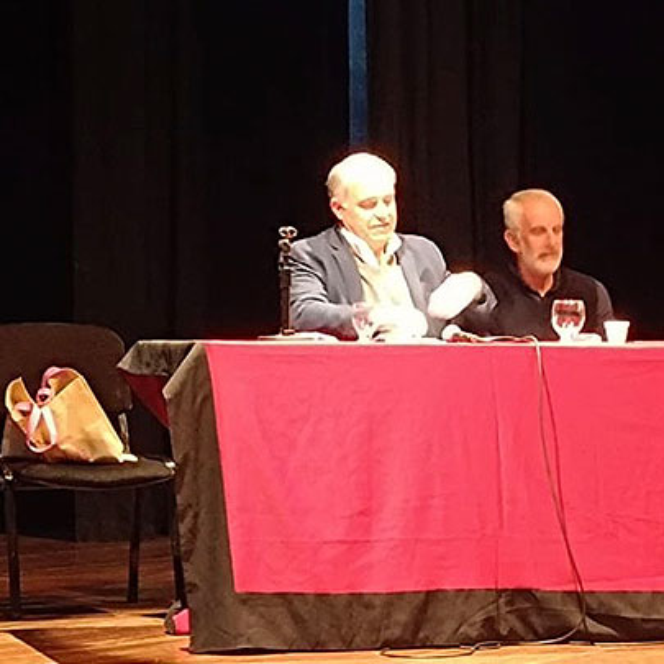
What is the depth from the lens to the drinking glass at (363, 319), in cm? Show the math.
Edge pixels: (361, 302), (367, 342)
Real size parallel to the image plane ≈ 8.9 cm
Size in pixels = sqrt((367 - 361)^2 + (342 - 302)^2) = 40 px
Focal length ≈ 1910 px
Distance = focal length * real size / size in pixels = 1910 * 8.9 / 40 = 425.0 cm
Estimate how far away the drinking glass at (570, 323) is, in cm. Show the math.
Edge pixels: (567, 299), (567, 343)
Real size parallel to the image plane ≈ 9.9 cm
Size in pixels = 343 - 299 = 44 px
Distance = focal length * real size / size in pixels = 1910 * 9.9 / 44 = 429.8 cm
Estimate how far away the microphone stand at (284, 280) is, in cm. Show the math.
Edge pixels: (288, 225), (282, 335)
Real size parallel to the image plane ≈ 24.5 cm
Size in pixels = sqrt((288 - 282)^2 + (335 - 225)^2) = 110 px
Distance = focal length * real size / size in pixels = 1910 * 24.5 / 110 = 425.4 cm
